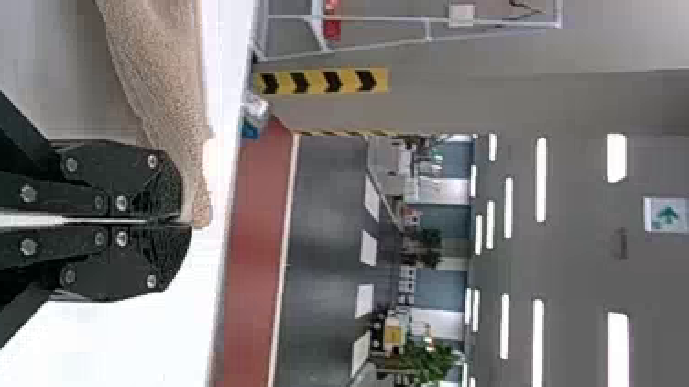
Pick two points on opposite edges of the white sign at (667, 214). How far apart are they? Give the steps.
Physical size ≈ 20.9 cm
Edge pixels: (667, 199), (667, 232)
Apparent size = 232 - 199 = 33 px
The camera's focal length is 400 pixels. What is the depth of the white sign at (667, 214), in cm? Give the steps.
Distance = focal length * physical size / apparent size = 400 * 20.9 / 33 = 253.3 cm
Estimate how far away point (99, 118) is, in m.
0.325
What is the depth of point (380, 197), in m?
8.719
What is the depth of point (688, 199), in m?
2.452
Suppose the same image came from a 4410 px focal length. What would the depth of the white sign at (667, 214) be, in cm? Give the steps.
Distance = focal length * physical size / apparent size = 4410 * 20.9 / 33 = 2793.0 cm
